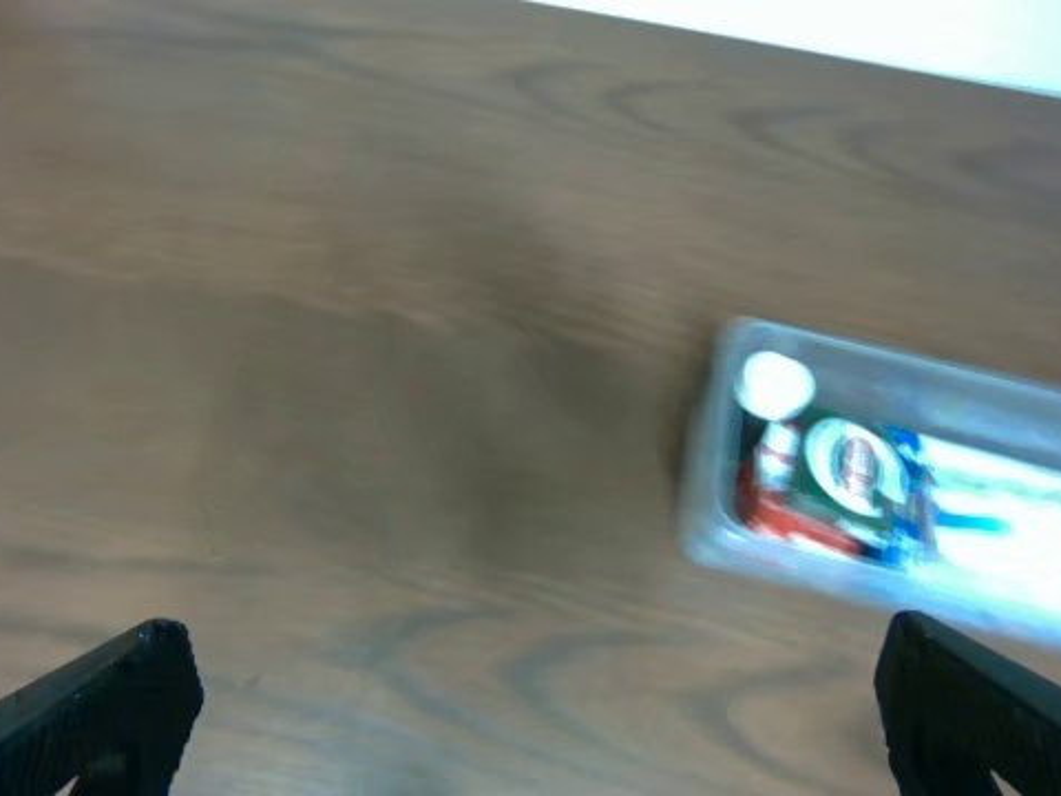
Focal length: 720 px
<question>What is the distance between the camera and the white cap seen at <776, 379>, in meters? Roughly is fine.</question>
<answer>0.40 meters</answer>
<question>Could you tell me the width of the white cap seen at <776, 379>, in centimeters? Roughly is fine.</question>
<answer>4 centimeters</answer>
